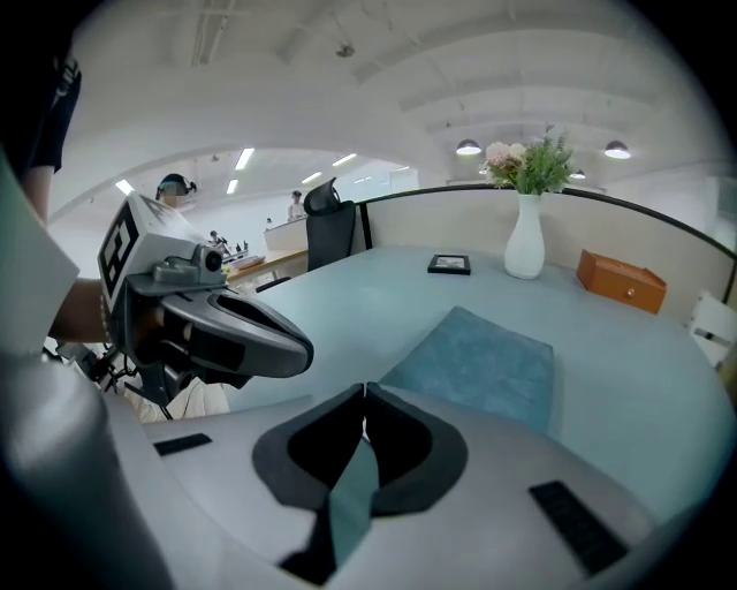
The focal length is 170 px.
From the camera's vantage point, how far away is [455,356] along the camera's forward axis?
0.594ft

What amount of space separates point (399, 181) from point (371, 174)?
876 mm

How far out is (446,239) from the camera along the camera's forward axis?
65.7 cm

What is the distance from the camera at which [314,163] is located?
416.5cm

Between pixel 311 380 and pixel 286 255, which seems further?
pixel 286 255

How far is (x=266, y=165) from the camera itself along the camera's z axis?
346.5cm

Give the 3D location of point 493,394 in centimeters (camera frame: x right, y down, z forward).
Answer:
(11.7, 8.9, 13.1)

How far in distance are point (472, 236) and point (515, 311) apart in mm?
448

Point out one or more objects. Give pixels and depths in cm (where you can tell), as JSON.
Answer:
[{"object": "cover", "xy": [478, 363], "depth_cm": 16.5}, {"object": "orange box", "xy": [622, 281]}]

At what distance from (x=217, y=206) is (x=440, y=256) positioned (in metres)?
5.868

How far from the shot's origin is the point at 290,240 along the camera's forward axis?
4.947ft

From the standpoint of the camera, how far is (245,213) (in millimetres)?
4162

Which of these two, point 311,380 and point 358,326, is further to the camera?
point 358,326

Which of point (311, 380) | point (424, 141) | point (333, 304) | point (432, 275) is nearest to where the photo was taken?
point (311, 380)

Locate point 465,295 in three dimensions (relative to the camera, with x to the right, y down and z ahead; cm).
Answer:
(19.5, -0.9, 32.2)

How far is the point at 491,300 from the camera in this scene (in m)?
0.292

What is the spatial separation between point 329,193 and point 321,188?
103 mm

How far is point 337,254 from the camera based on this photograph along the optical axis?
2.867 feet
